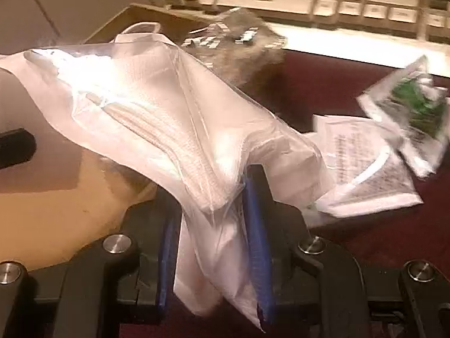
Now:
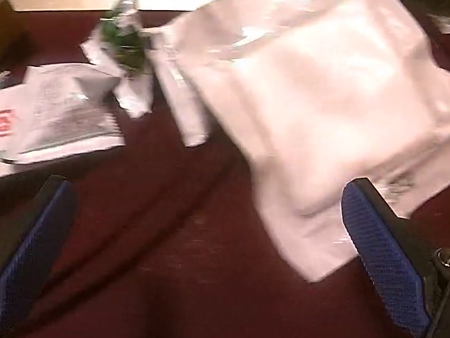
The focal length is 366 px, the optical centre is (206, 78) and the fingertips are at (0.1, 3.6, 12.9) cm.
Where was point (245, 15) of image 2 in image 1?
out of view
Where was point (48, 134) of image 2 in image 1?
[362, 190]
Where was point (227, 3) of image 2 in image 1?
out of view
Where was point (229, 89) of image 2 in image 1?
out of view
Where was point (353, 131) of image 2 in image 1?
out of view
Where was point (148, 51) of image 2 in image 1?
[446, 121]
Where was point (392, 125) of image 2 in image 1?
out of view
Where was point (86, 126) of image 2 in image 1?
[393, 184]
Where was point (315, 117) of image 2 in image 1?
out of view
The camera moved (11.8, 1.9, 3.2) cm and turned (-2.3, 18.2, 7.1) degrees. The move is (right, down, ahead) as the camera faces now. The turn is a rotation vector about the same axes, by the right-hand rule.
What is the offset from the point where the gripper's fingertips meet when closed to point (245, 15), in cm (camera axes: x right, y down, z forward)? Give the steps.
Same point in image 1: out of view, so can't triangulate
Depth ≈ 17.3 cm
Right of the camera = (x - centre x) × depth / focal length = (245 - 206) × 17.3 / 366 = 1.8 cm
Down from the camera = (y - centre y) × depth / focal length = (15 - 78) × 17.3 / 366 = -3.0 cm
From the fingertips = (right, down, depth) - fingertips = (1.8, -3.0, 17.3) - (0.1, 3.6, 12.9) = (1.7, -6.6, 4.4) cm
If I closed now, would that point be between the fingertips? no
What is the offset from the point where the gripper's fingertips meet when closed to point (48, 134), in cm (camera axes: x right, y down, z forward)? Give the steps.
Same point in image 1: (362, 190)
Lens distortion: too large to triangulate
Depth ≈ 18.6 cm
Right of the camera ≈ -8.7 cm
Down from the camera ≈ 3.1 cm
From the fingertips = (right, down, depth) - fingertips = (-8.7, 3.1, 18.6) - (0.1, 3.6, 12.9) = (-8.8, -0.5, 5.7) cm
If I closed now, would that point be between the fingertips? no
